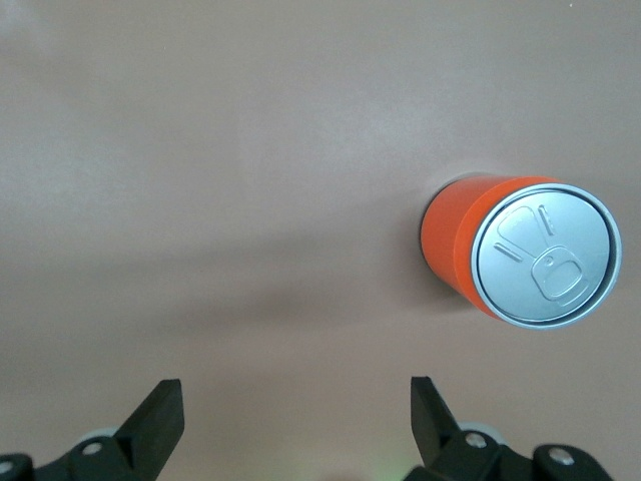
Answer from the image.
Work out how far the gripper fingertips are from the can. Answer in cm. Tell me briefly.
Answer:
Around 35.7 centimetres to the can.
